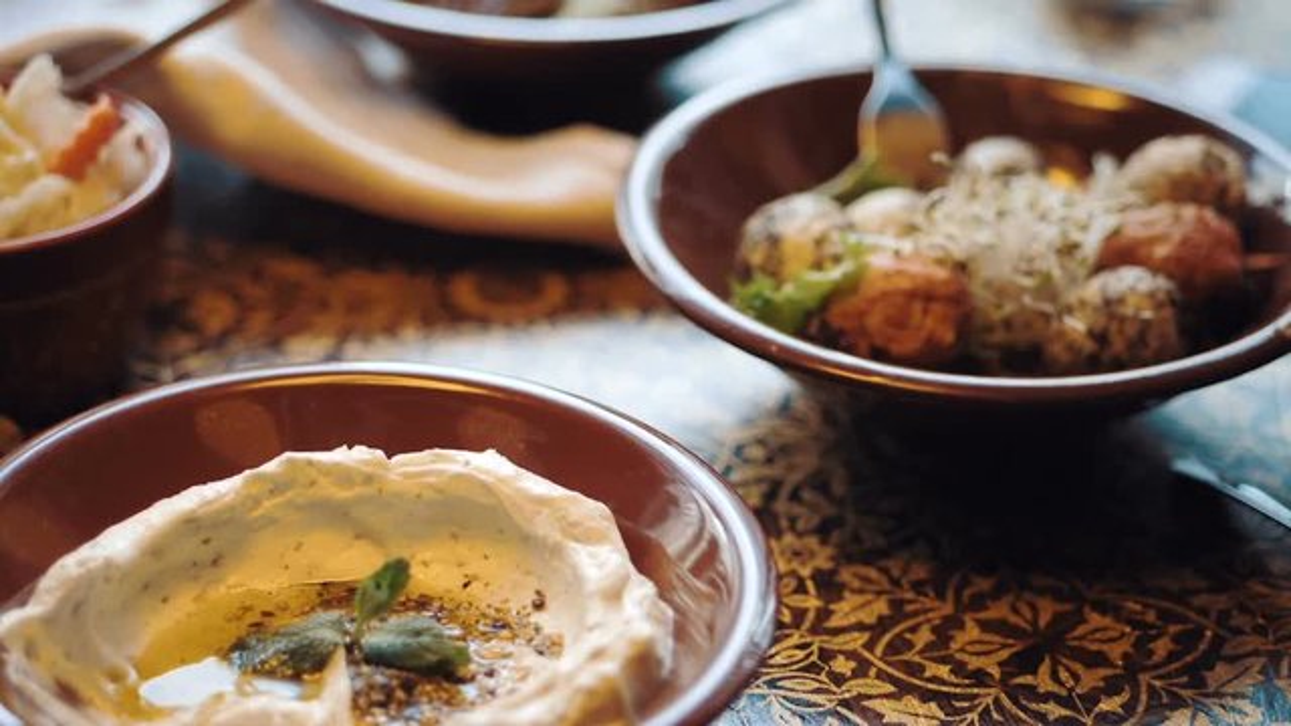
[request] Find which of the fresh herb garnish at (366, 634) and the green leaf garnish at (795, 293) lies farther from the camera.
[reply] The green leaf garnish is the more distant one.
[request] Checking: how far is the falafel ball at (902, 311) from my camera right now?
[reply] Close to 0.648 metres.
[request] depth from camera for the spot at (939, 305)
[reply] About 0.650 metres from the camera.
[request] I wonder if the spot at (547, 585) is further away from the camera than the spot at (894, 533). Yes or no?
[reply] No
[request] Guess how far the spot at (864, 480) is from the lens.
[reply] Looks like 0.673 metres.
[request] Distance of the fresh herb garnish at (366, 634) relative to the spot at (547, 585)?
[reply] That's roughly 0.043 metres.
